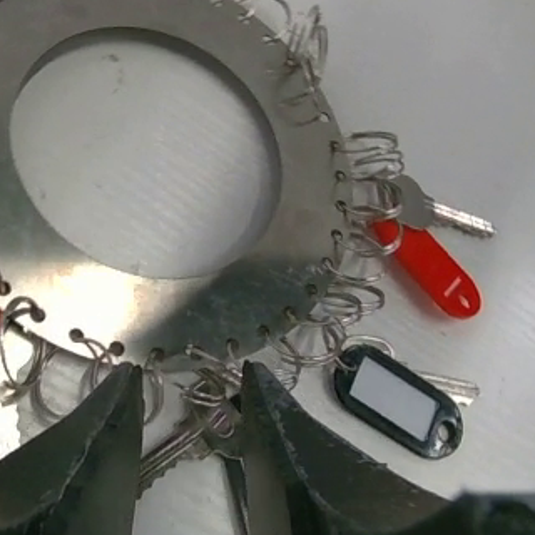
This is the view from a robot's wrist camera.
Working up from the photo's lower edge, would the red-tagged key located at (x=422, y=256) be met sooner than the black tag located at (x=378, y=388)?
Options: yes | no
no
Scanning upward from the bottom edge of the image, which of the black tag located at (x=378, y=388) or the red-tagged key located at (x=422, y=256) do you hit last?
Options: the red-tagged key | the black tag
the red-tagged key
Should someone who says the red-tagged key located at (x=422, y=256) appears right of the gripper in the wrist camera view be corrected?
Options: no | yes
no
